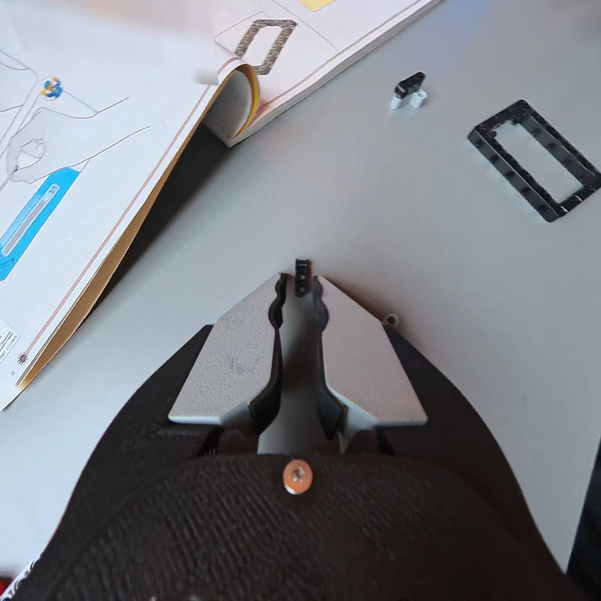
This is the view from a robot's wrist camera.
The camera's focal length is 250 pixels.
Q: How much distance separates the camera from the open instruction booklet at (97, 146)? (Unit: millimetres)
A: About 135 mm.
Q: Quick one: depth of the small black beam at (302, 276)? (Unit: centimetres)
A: Roughly 15.1 cm from the viewpoint.
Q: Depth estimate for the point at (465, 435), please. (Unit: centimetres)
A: It's 6.1 cm away.
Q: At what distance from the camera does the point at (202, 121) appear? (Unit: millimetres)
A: 173 mm, roughly.
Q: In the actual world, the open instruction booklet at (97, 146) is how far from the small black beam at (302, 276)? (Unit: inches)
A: Best guess: 5.1 in.
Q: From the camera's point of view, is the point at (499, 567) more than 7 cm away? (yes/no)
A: No
